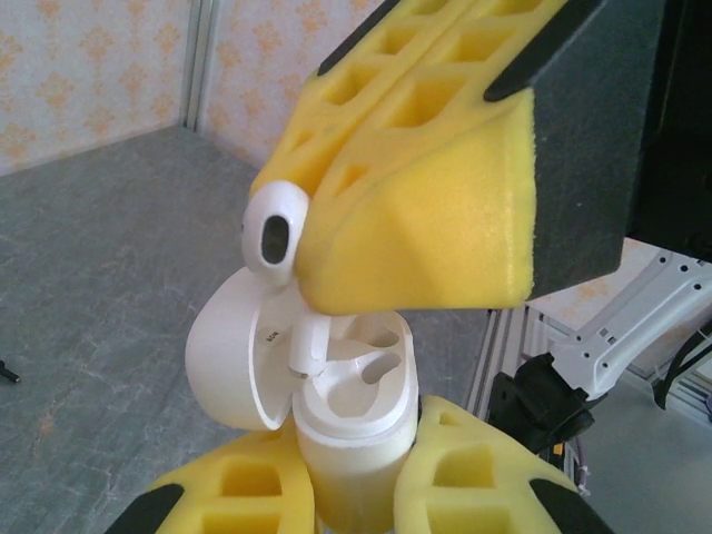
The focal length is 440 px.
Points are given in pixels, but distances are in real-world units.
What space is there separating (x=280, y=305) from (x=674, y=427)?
0.873 m

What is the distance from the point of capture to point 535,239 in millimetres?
67

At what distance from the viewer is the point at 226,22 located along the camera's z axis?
0.794m

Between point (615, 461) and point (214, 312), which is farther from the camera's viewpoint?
point (615, 461)

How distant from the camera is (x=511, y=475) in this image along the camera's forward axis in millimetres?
62

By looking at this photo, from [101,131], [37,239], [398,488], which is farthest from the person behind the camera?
[101,131]

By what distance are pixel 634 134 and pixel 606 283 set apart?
30.52 inches

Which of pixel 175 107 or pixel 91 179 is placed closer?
pixel 91 179

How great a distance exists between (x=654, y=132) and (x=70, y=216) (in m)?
0.675

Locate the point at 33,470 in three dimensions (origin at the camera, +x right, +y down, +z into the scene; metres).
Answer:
(-0.267, 0.170, 0.366)

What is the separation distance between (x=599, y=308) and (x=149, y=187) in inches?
31.05

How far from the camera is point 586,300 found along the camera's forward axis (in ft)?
2.522

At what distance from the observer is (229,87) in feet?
2.803

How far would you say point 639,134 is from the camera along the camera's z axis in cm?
7.2

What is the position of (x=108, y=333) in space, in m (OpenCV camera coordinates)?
(-0.269, 0.072, 0.483)

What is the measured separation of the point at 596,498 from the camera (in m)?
0.552

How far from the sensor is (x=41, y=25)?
56.9 cm

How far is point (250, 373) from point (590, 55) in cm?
6.3

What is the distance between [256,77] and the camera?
2.694ft

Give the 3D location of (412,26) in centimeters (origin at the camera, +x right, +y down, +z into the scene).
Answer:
(1.1, -4.4, 8.0)

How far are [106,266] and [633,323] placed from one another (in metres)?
0.595

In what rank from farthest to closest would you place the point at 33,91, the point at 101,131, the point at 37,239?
the point at 101,131 > the point at 33,91 > the point at 37,239

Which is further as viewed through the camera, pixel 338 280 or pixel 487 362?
pixel 487 362
